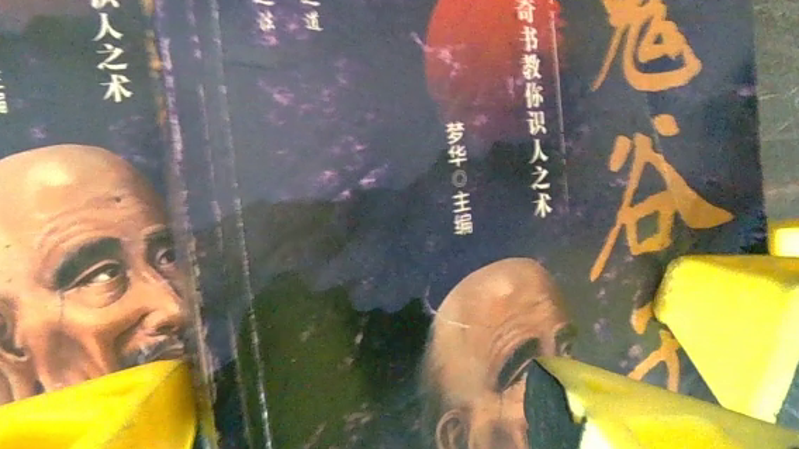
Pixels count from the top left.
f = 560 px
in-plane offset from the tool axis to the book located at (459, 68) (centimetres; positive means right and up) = (1.9, 4.6)
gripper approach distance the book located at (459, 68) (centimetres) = 3.6
